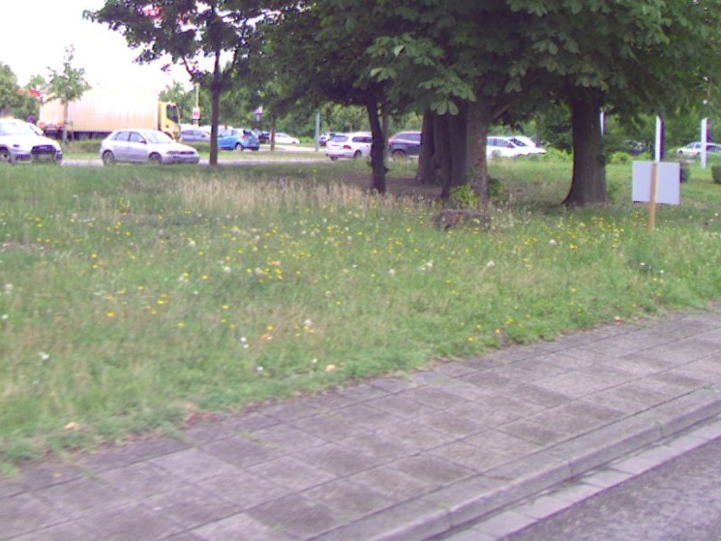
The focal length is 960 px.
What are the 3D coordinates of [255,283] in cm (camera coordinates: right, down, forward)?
(-82, 10, 767)

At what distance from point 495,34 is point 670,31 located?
2794 millimetres

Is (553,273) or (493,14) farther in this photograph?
(493,14)

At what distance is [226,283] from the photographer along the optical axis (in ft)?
25.5

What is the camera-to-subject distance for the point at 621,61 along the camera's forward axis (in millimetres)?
16734

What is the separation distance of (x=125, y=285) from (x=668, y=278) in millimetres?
5029

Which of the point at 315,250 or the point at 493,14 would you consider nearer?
the point at 315,250

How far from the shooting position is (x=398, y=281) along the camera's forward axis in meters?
8.16

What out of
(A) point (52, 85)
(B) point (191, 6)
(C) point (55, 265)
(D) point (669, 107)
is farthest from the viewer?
(A) point (52, 85)

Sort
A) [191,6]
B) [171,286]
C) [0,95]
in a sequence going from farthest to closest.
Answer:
[0,95]
[191,6]
[171,286]

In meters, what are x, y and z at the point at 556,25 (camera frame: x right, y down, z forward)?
(2.89, -3.56, 15.23)

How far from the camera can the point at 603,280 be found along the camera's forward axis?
9.12 meters

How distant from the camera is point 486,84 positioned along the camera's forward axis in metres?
16.8

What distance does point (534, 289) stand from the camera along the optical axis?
8.32 m

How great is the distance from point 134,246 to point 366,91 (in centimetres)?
1276

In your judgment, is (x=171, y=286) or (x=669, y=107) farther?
(x=669, y=107)

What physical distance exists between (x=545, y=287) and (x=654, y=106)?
9752mm

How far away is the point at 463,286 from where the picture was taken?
810 centimetres

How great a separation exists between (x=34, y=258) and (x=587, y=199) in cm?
1527

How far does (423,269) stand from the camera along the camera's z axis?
27.8 ft

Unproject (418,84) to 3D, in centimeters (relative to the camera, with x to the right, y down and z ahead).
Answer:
(94, -294, 1626)

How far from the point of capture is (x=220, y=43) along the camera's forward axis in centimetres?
3036

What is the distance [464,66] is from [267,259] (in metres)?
8.45
